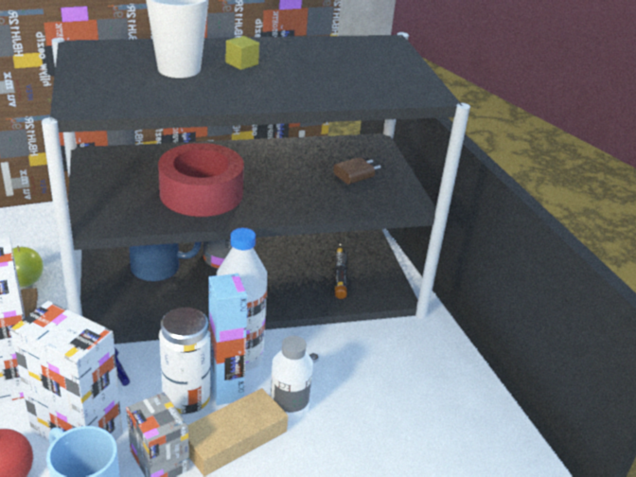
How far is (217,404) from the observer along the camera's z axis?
1001 millimetres

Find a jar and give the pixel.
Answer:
[185, 359]

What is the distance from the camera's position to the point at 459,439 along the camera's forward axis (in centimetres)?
99.0

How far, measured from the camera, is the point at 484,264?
1.159m

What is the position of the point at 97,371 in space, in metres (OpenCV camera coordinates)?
(-0.244, 0.147, 0.856)

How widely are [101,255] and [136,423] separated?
0.419m

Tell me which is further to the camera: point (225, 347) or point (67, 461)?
point (225, 347)

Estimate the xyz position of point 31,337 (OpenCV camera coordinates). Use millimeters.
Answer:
(-311, 107, 836)

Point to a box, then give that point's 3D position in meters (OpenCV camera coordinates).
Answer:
[235,431], at (-0.100, 0.232, 0.932)

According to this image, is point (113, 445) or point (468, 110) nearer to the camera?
point (113, 445)

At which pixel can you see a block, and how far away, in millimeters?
(242, 52), 1011 millimeters

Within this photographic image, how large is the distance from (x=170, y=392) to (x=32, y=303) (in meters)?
0.289

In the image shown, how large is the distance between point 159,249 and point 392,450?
17.59 inches

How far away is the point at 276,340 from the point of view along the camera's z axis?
3.651ft

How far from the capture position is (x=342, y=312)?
1151 millimetres

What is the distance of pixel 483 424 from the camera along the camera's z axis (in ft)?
3.327

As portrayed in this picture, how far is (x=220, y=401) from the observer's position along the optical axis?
1.000m

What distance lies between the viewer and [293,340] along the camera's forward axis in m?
0.956

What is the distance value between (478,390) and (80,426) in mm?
522

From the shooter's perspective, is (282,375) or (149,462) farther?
(282,375)
